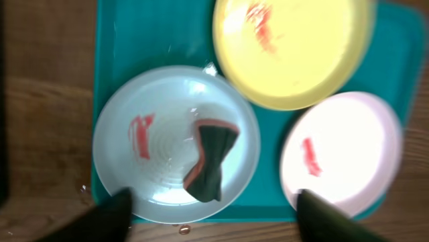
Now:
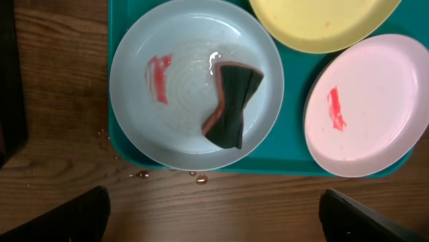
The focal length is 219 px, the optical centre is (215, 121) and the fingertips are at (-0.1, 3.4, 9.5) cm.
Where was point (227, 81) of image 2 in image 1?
[205, 138]
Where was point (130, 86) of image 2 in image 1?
[113, 144]
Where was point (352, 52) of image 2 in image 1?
[321, 107]
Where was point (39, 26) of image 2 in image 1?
[27, 93]
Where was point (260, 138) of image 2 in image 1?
[239, 189]
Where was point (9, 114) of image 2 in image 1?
out of view
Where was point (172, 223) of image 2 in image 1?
out of view
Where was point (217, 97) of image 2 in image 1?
[197, 151]
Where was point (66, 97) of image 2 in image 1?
[50, 156]
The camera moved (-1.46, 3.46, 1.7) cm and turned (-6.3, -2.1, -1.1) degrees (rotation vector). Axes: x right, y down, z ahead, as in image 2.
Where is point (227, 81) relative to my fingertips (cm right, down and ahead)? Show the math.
Same point in image 1: (205, 138)
Lens distortion: small
With the camera's turn undone = (205, 138) rotated by (6.3, 2.1, 1.1) degrees = (213, 114)
Disparity in y = 114 − 81 = 33 px
Pixels from centre = 114 − 121 = -7 px
Depth = (focal length × move down − pixels from centre × move ahead) ÷ disparity = (219 × 3.46 − (-7) × 1.7) ÷ 33 = (757.74 − (-11.9)) ÷ 33 = 769.64 ÷ 33 = 23.3 cm
Right of the camera = (x − centre x) × depth ÷ focal length = (227 − 215) × 23.3 ÷ 219 = 1.3 cm
Down from the camera = (y − centre y) × depth ÷ focal length = (81 − 121) × 23.3 ÷ 219 = -4.3 cm
Offset = (right, down, depth) − fingertips = (1.3, -4.3, 23.3) − (-0.1, 3.4, 9.5) = (1.4, -7.7, 13.8) cm
Between the fingers? no
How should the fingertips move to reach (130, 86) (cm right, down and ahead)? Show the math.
Same point in image 1: (113, 144)
Lens distortion: small
With the camera's turn undone = (113, 144) rotated by (6.3, 2.1, 1.1) degrees = (123, 118)
Disparity in y = 118 − 86 = 32 px
Pixels from centre = 118 − 121 = -3 px
Depth = (focal length × move down − pixels from centre × move ahead) ÷ disparity = (219 × 3.46 − (-3) × 1.7) ÷ 32 = (757.74 − (-5.1)) ÷ 32 = 762.84 ÷ 32 = 23.8 cm
Right of the camera = (x − centre x) × depth ÷ focal length = (130 − 215) × 23.8 ÷ 219 = -9.2 cm
Down from the camera = (y − centre y) × depth ÷ focal length = (86 − 121) × 23.8 ÷ 219 = -3.8 cm
Offset = (right, down, depth) − fingertips = (-9.2, -3.8, 23.8) − (-0.1, 3.4, 9.5) = (-9.1, -7.2, 14.3) cm
Between the fingers? no
